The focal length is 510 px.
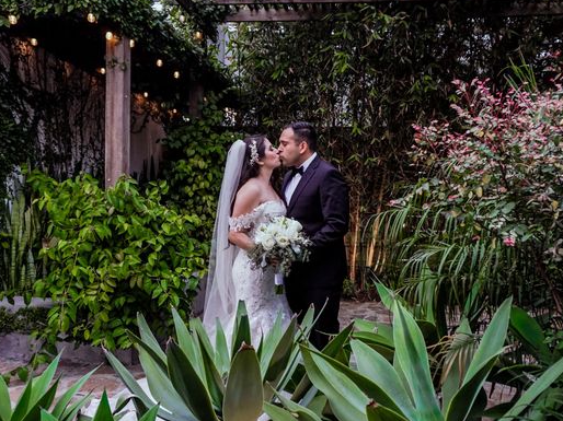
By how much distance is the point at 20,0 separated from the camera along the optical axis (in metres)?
3.55

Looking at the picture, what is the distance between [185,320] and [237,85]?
10.7ft

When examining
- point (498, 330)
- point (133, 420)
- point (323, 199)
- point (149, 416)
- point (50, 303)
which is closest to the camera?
point (149, 416)

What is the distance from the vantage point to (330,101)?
5.79m

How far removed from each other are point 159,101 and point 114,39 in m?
1.99

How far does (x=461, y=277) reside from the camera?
2163 millimetres

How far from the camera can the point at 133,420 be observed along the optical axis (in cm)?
242

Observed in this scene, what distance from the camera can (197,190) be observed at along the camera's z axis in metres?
5.29

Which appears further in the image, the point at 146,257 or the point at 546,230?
the point at 146,257

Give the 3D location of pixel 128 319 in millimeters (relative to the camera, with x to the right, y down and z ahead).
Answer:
(-992, 713, 3401)

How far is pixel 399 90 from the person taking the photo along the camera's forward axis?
18.2 feet

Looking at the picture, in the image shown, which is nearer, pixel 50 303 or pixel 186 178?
pixel 50 303

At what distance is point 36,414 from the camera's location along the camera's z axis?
1.28 metres

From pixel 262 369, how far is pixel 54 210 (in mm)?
2292

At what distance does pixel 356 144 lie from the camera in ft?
18.9

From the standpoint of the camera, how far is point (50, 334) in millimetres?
3397

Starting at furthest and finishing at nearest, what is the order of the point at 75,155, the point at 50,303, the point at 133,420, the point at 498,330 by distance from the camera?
the point at 75,155, the point at 50,303, the point at 133,420, the point at 498,330

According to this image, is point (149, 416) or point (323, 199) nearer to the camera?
point (149, 416)

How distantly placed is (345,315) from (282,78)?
2749 mm

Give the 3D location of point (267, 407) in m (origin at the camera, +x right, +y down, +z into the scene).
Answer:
(-0.03, 0.48, 1.25)

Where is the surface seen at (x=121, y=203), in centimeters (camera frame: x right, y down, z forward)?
(-104, -4, 339)

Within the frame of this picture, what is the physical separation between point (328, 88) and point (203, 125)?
4.67 ft

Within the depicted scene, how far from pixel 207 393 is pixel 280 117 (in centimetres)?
486
